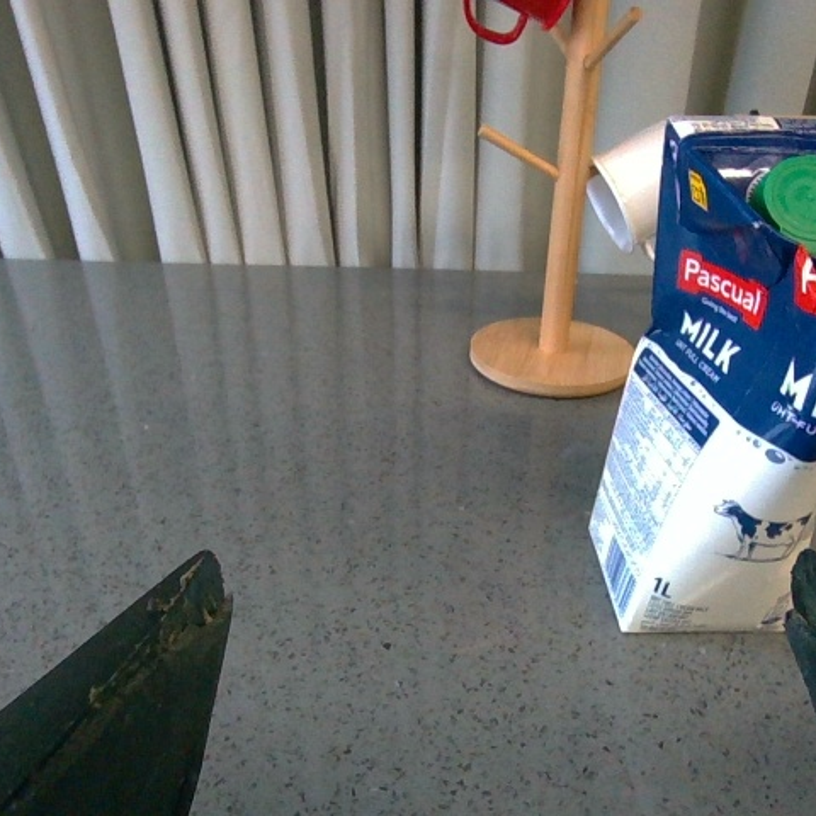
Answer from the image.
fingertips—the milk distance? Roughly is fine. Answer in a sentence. The separation between the fingertips and the milk measures 7 inches.
